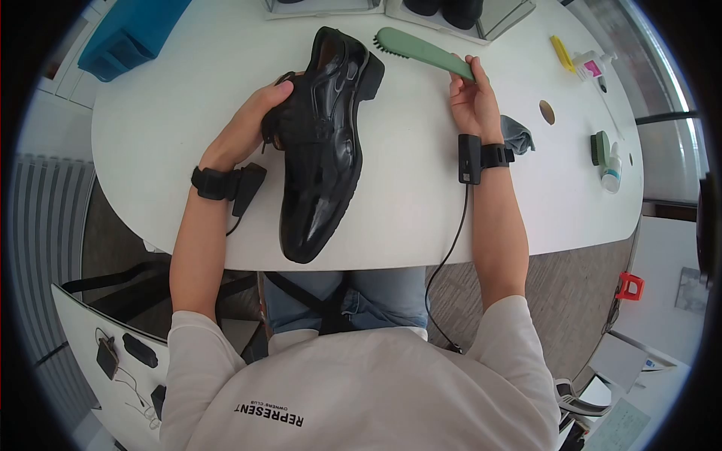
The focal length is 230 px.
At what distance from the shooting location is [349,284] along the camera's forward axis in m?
0.50

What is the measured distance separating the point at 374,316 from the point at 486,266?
0.25 meters

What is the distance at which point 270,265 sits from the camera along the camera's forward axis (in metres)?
0.31

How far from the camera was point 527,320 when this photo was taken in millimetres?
231

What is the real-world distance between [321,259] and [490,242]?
25.0cm

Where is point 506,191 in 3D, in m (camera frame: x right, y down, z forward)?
(0.220, -0.061, 0.301)

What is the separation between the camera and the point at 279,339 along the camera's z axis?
1.320 ft

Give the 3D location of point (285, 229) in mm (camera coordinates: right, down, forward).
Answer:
(-83, -2, 241)

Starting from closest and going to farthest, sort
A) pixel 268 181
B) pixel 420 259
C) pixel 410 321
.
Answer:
1. pixel 268 181
2. pixel 420 259
3. pixel 410 321

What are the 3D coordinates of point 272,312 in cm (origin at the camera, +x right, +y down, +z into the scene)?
(-19.5, 17.8, 45.3)

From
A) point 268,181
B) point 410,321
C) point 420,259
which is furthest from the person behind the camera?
point 410,321

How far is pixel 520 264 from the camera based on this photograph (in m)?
0.29

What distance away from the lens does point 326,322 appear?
1.310 ft

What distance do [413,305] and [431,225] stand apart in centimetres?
23.0

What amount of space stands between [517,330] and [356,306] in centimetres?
31.6

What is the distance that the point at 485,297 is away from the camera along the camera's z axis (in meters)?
0.33

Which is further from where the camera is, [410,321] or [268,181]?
[410,321]

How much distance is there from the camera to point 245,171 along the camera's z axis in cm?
25.5

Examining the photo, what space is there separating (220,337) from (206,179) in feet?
0.70

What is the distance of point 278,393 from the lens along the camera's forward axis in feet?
0.67

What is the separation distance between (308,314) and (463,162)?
15.35 inches

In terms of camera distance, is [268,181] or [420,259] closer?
[268,181]
